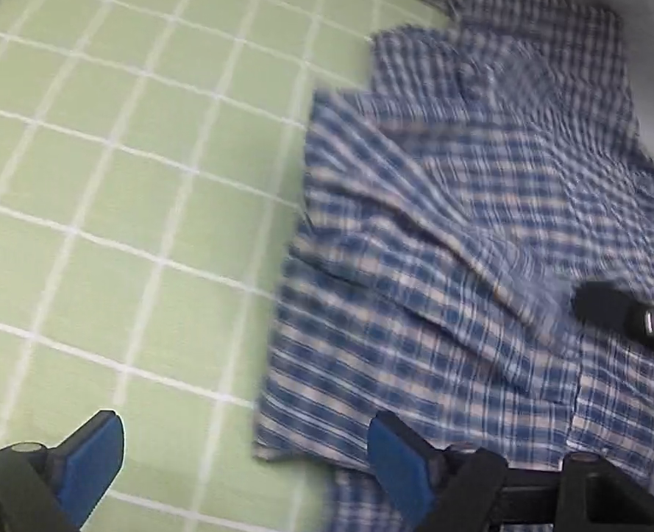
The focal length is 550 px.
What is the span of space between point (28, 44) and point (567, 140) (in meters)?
0.341

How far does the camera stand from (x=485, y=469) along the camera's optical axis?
95 millimetres

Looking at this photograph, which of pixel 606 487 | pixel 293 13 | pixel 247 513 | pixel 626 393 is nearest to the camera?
pixel 606 487

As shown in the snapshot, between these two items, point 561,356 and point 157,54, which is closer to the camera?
point 561,356

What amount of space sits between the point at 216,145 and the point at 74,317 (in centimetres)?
10.5

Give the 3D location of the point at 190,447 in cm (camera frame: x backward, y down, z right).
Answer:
(-19.2, 6.8, -5.0)

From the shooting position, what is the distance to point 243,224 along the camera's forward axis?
0.778ft

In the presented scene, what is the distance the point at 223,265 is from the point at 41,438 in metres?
0.102

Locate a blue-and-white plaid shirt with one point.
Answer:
(468,236)

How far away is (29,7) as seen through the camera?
0.240 metres

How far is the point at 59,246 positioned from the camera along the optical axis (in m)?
0.201

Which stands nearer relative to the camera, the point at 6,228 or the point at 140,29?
the point at 6,228

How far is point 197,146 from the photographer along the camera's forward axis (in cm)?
24.5

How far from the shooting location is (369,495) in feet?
0.637

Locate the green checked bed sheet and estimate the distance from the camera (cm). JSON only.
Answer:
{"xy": [26, 214], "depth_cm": 20.0}

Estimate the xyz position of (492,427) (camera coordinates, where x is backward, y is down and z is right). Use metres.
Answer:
(-0.205, 0.063, 0.067)

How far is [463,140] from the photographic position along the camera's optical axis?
25.3cm

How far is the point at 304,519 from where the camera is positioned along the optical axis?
0.198 m

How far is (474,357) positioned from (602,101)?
0.280 m
